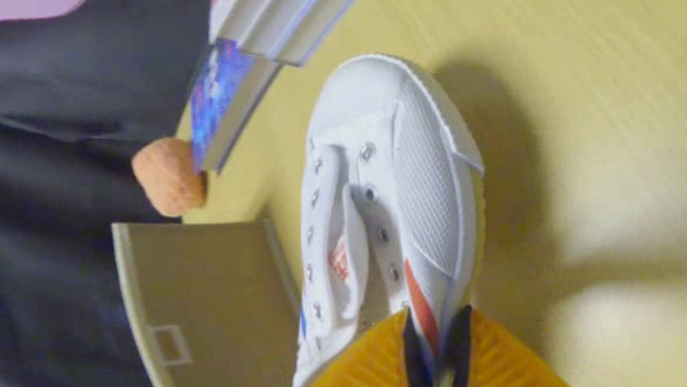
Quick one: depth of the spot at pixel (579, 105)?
171 millimeters

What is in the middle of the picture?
It is a sneaker with no laces in it.

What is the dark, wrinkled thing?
Black fabric

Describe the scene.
An orange gripper reaches in from the bottom edge toward a white sneaker on a light yellowish tabletop. Around it are a small orange lump, a tan box-like item and some thick pale items with a blue patterned surface. Dark fabric fills the left side.

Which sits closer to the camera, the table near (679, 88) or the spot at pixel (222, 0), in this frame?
the table near (679, 88)

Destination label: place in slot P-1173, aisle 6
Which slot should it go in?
Slot P-1173

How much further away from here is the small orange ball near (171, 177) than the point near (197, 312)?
297 millimeters

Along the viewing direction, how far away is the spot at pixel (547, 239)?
189 millimeters

